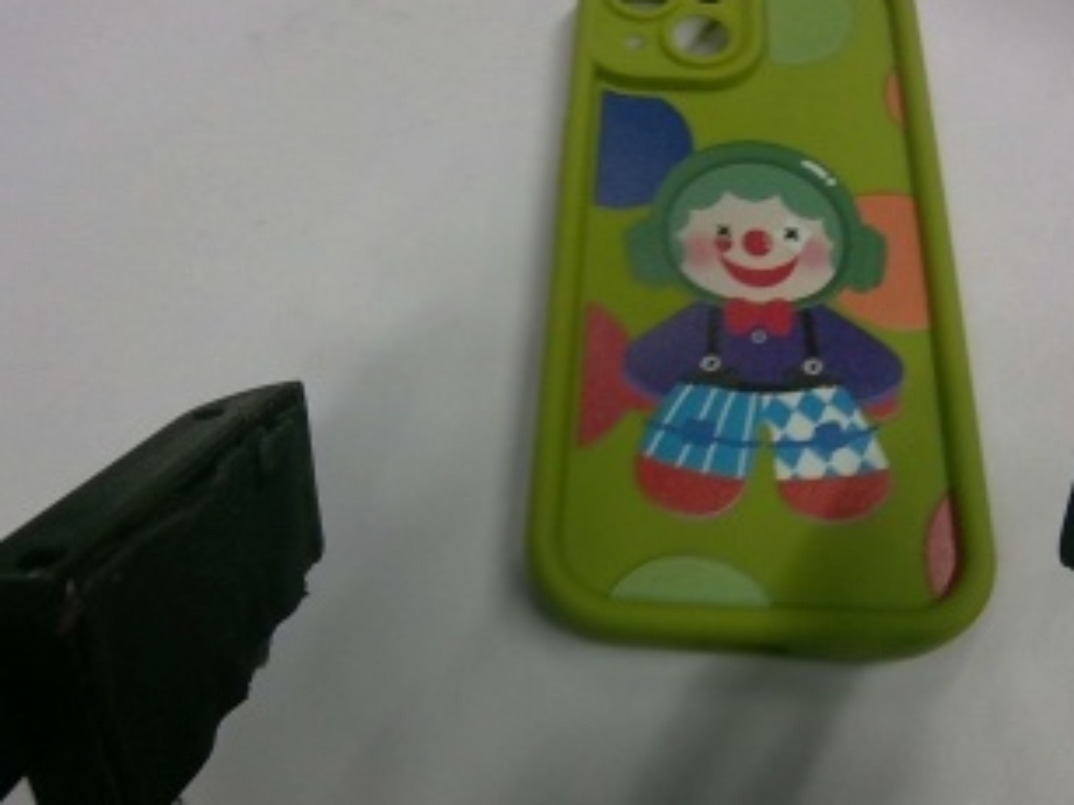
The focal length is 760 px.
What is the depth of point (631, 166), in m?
0.153
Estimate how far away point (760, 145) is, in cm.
15.5
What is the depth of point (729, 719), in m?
0.124
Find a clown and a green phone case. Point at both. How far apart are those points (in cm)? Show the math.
Clown: pixel (760, 369), depth ~ 13.5 cm
Green phone case: pixel (760, 512), depth ~ 12.6 cm
Difference across the image ~ 2.4 cm
Depth difference = 13.5 - 12.6 = 0.9 cm
Straight-line distance = sqrt(difference across the image**2 + depth difference**2) = sqrt(2.4**2 + 0.9**2) = 2.6 cm
